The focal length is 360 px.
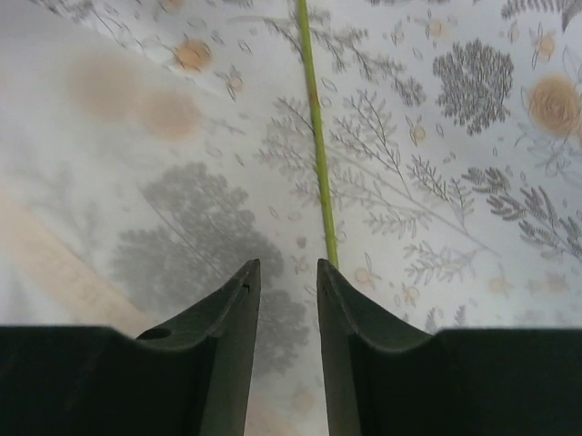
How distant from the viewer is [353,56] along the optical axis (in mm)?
222

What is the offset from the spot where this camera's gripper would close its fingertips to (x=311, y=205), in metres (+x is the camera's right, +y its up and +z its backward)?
(0.013, 0.029, -0.063)

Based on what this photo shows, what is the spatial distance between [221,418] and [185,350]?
31 mm

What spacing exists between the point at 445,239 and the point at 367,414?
0.595 ft

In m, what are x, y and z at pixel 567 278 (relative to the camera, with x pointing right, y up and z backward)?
(0.181, -0.037, -0.231)

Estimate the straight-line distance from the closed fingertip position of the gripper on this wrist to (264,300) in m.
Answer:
0.064

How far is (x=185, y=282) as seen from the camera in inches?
7.89

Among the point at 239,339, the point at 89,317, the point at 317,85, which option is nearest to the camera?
the point at 239,339

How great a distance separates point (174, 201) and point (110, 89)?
0.074 m

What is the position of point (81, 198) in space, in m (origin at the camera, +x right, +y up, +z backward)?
(-0.116, 0.013, -0.196)

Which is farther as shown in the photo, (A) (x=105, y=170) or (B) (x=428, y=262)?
(B) (x=428, y=262)

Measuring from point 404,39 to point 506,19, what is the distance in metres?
0.076

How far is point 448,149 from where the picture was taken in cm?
22.6

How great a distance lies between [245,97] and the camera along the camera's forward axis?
212 mm

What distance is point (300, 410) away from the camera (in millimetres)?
204

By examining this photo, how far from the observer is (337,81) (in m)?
0.220

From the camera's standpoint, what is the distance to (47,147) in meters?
0.195

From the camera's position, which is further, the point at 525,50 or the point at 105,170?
the point at 525,50

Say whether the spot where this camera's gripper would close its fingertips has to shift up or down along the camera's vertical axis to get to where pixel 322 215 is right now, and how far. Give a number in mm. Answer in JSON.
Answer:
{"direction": "up", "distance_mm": 23}

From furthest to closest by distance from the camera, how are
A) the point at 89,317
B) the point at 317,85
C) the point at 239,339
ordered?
the point at 317,85
the point at 89,317
the point at 239,339

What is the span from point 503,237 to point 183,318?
215 mm

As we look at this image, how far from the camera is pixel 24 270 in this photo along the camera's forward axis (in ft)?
0.623

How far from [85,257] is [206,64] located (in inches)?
5.14

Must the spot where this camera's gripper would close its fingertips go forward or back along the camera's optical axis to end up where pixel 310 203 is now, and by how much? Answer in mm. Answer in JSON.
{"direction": "forward", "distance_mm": 63}

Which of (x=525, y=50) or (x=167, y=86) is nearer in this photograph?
(x=167, y=86)

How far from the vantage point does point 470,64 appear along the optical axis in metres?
0.232

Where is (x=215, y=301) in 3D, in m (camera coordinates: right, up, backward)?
(-0.021, -0.022, -0.097)
